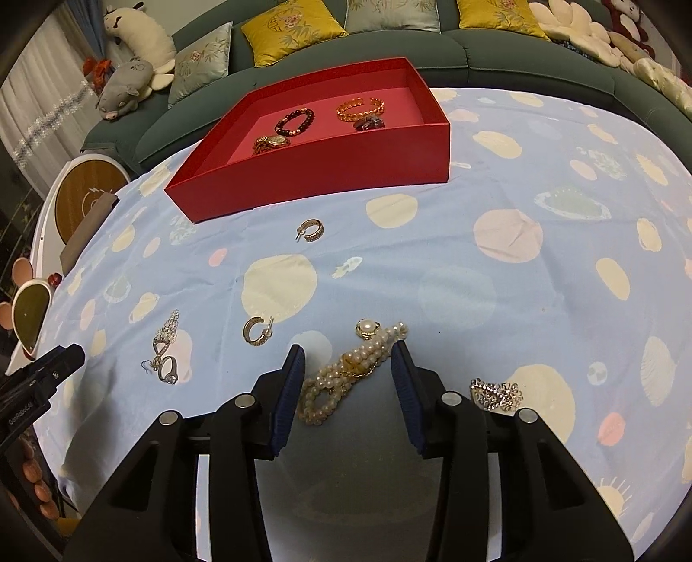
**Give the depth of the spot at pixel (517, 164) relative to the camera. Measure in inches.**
Close to 6.8 in.

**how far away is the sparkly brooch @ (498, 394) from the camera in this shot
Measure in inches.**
Close to 4.0 in.

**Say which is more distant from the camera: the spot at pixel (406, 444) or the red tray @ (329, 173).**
The red tray @ (329, 173), by depth.

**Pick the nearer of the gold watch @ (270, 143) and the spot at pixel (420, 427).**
The spot at pixel (420, 427) is nearer the lens.

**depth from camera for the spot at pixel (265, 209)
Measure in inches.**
Roughly 8.2 in.

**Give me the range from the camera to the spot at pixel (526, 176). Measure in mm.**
Somewhere near 164 mm.

